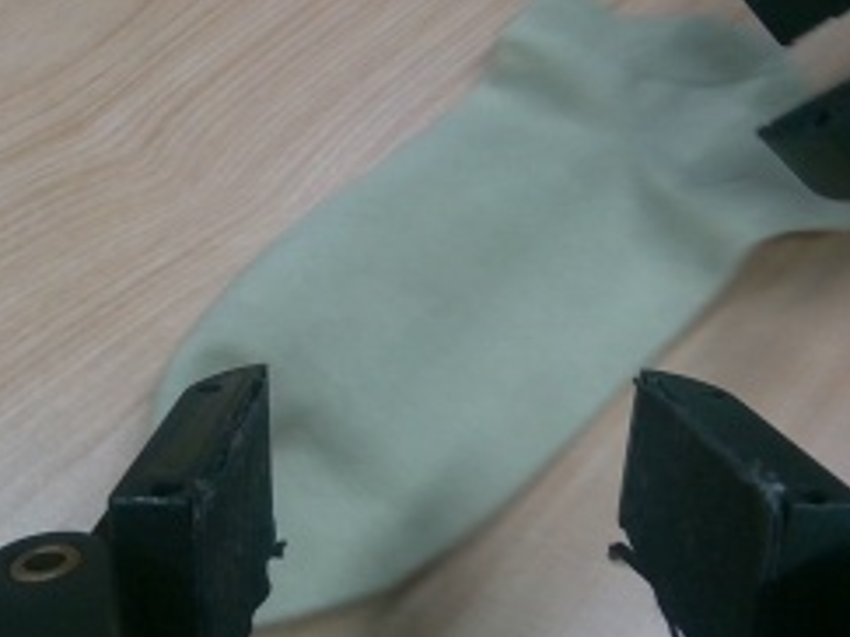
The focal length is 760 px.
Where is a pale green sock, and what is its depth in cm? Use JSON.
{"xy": [477, 288], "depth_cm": 16.7}
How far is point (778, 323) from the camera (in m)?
0.171
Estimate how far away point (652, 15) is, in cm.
20.7
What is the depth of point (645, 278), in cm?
17.4
